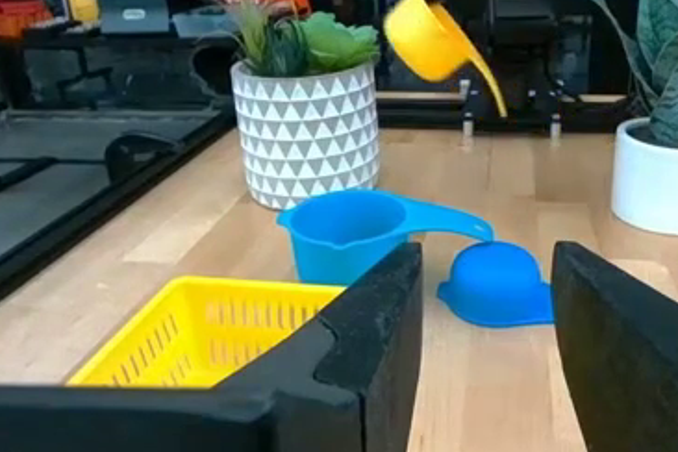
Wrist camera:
Question: If a level laser beam moves downward across the image from its top, which of the yellow cup @ [426, 36] or the blue measuring cup @ [347, 226] does it cross first?
Answer: the yellow cup

Question: If the image is covered over from the top downward, is the blue measuring cup @ [347, 226] hidden before the yellow cup @ [426, 36]?
Answer: no

